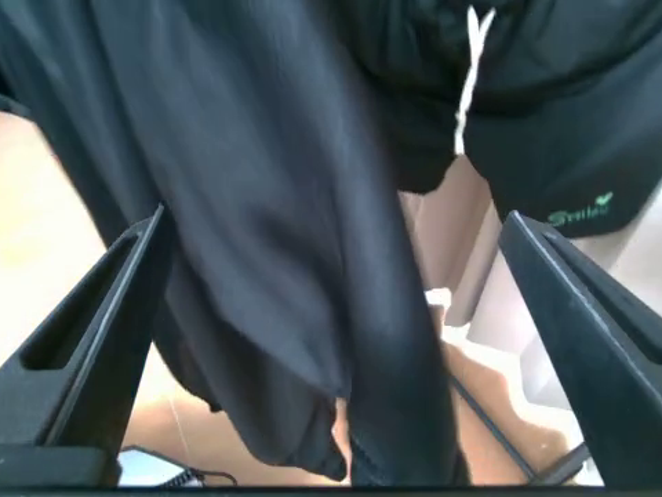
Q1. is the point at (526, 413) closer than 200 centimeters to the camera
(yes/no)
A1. yes

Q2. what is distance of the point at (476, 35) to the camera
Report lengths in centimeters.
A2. 47

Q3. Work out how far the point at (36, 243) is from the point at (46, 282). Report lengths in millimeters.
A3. 198

